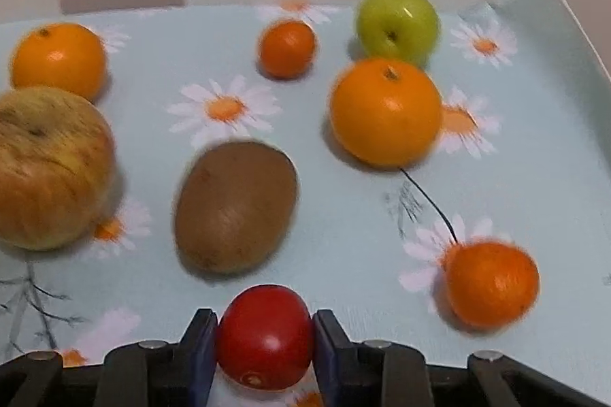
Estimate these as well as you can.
A sideways reach starts at the green apple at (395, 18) and ends at the red fruit at (267, 334). Which image direction is that, left or right?
left

Suppose wrapping paper unrolled sideways across the frame reached the green apple first and the red fruit at (267, 334) second. Which edge, right or left, did it start at?
right

Would the kiwi lead if the red fruit at (267, 334) and the kiwi got reeled in toward the camera together?
no

Assuming identical actual sizes, which would cover fewer pixels: the red fruit at (267, 334) or the kiwi?
the kiwi

